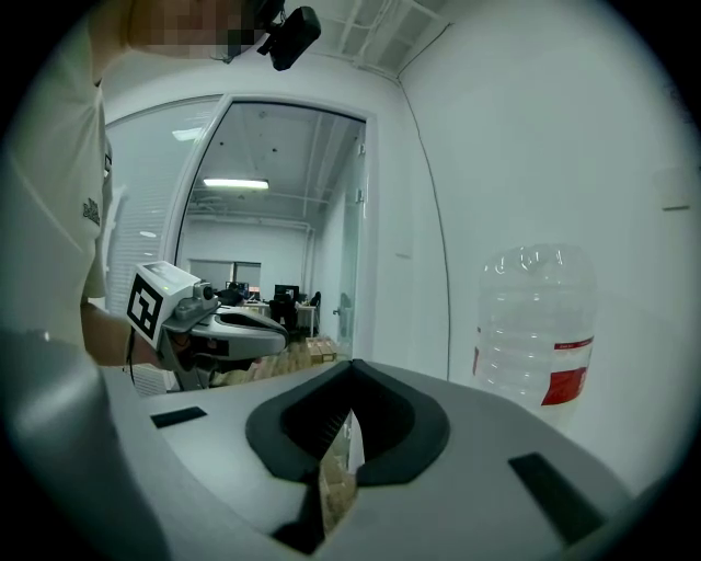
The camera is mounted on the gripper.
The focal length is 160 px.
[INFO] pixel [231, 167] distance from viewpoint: 2604 millimeters
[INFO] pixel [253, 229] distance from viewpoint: 3794 millimeters
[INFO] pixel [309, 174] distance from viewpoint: 2892 millimeters
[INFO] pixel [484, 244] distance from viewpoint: 482 millimeters
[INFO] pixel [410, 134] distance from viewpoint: 847 millimeters
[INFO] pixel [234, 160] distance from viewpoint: 2464 millimeters
